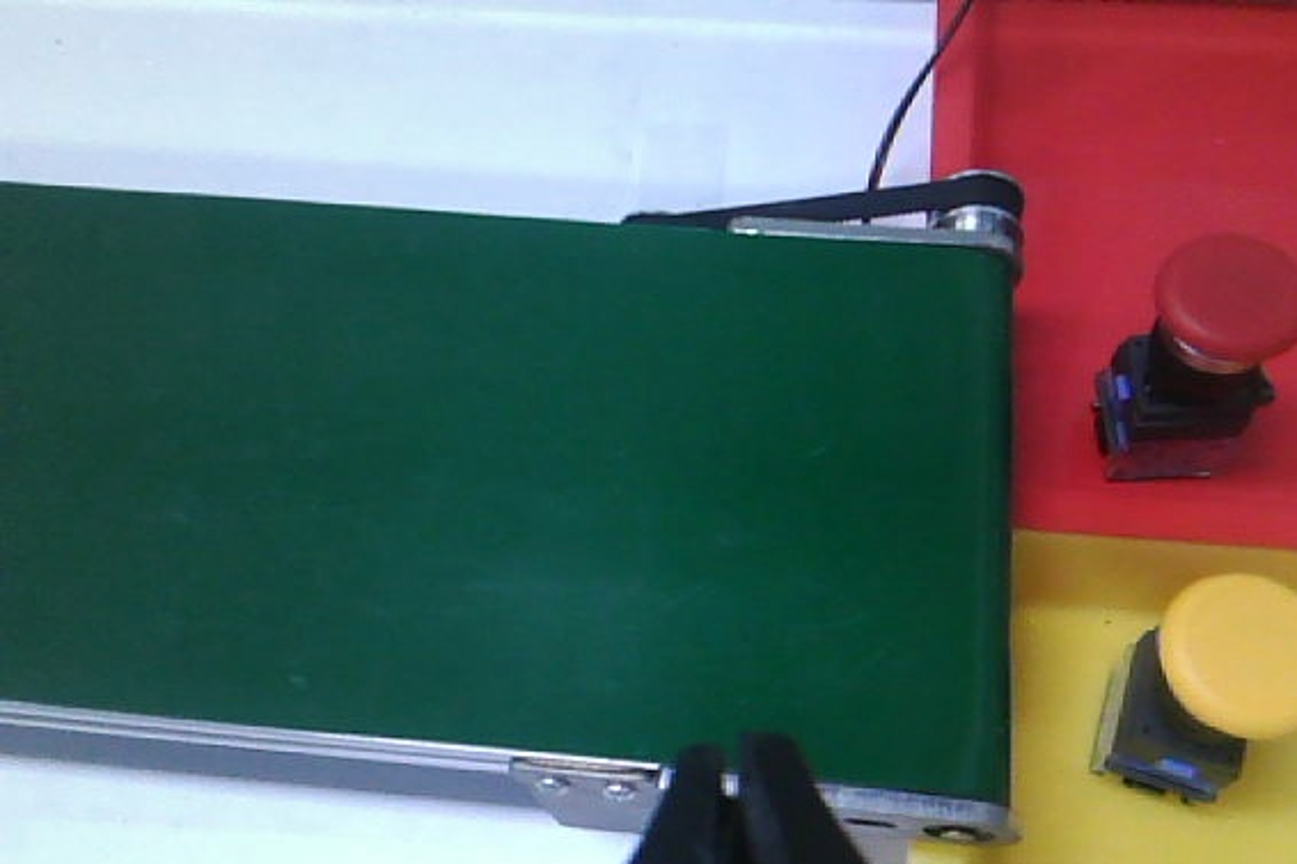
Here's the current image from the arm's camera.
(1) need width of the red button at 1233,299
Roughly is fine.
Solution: Somewhere near 4 centimeters.
